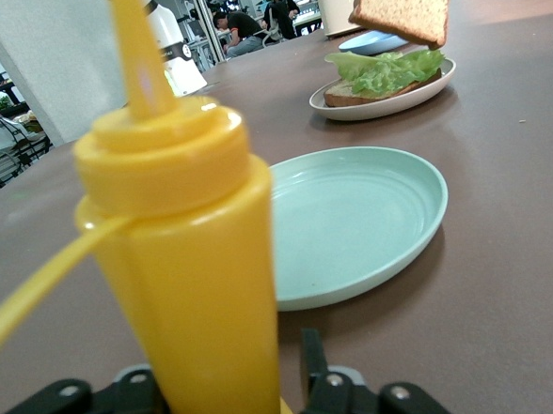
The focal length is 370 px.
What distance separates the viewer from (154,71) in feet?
0.23

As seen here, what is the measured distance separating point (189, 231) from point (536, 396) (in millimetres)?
161

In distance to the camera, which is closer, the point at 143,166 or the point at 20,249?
the point at 143,166

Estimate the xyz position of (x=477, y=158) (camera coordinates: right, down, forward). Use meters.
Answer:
(0.173, -0.042, 0.315)

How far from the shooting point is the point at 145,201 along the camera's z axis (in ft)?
0.23

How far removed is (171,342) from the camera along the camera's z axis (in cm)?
8.4

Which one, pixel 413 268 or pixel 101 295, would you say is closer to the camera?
pixel 413 268

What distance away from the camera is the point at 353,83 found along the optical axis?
20.61 inches

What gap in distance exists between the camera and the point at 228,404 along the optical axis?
3.89 inches

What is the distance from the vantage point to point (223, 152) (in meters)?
0.07

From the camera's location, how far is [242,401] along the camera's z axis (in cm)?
10.0

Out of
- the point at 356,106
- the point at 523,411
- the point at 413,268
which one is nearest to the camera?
the point at 523,411

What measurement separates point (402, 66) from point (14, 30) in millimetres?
1068

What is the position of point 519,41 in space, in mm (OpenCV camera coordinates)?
(374, -255, 566)

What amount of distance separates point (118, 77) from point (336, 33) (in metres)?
0.80

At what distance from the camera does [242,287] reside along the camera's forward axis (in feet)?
0.27

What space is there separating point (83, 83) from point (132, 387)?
52.27 inches

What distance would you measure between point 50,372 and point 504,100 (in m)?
0.49

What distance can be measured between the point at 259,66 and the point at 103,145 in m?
1.20

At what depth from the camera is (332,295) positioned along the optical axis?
0.19 metres

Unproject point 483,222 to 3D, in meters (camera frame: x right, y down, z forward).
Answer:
(0.138, 0.010, 0.243)

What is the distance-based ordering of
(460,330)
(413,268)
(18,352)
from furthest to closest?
(18,352) > (413,268) > (460,330)
